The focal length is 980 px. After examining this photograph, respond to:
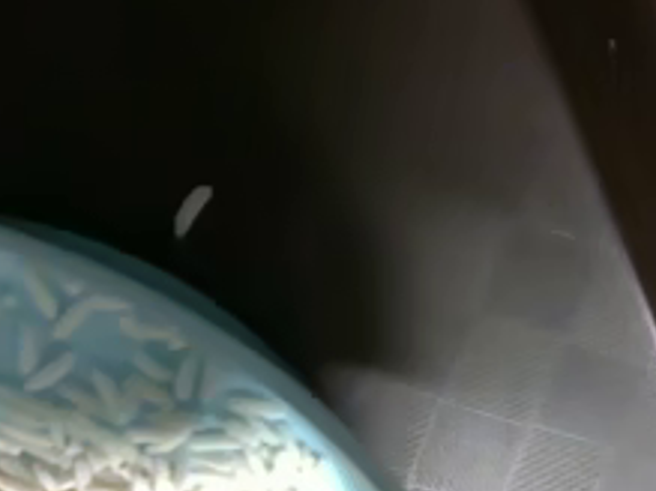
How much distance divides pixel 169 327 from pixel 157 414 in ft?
0.035

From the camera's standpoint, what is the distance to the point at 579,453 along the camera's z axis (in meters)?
0.123

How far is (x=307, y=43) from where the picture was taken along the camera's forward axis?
0.364 feet

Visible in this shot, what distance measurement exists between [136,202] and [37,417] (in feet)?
0.086

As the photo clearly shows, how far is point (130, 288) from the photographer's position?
0.102m

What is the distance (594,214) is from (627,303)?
1.2 cm

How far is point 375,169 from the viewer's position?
114 millimetres

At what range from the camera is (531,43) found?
111 mm

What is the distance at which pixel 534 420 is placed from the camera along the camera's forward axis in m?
0.121

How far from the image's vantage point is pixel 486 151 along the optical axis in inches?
4.48

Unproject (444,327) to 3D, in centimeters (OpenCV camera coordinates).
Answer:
(1.4, 1.0, 11.8)

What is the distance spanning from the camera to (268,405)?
0.341 feet

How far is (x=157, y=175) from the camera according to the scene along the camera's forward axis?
114mm

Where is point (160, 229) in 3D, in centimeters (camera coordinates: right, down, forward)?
(-1.9, -0.2, 11.5)

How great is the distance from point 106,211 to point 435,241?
0.038m

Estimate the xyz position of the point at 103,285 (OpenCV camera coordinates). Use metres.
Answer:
(-0.022, 0.004, 0.101)

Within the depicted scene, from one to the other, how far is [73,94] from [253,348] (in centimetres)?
3.5
